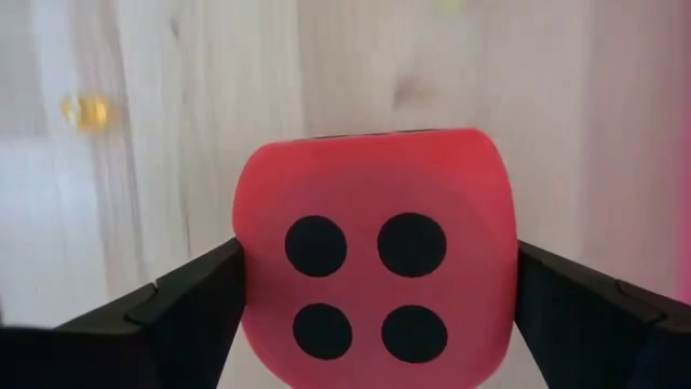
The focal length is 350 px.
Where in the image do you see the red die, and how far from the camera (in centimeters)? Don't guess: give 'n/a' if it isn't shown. (x=379, y=270), 9.5 centimeters
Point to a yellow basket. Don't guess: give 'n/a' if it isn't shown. n/a
